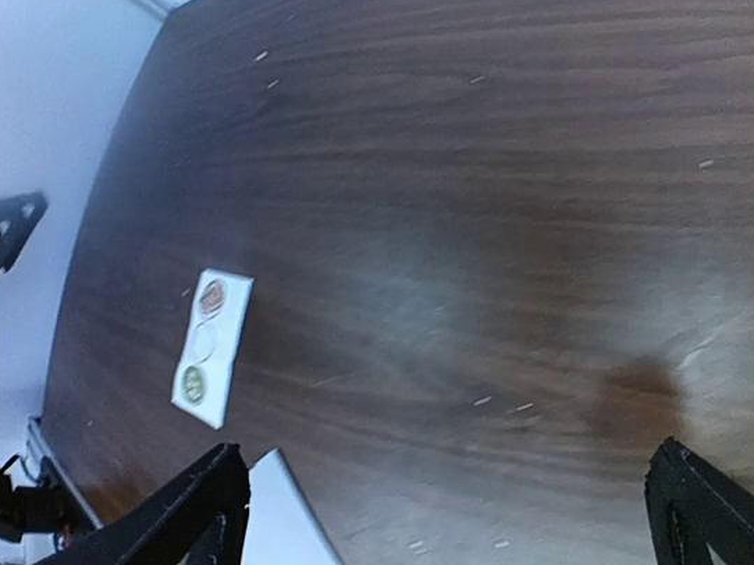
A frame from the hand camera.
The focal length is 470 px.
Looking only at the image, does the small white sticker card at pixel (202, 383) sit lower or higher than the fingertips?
higher
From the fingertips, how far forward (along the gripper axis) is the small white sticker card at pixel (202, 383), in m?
0.183 m
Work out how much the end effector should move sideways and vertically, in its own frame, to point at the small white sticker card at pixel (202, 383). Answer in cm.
left 18.9 cm and down 15.2 cm
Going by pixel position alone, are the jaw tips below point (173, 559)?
no
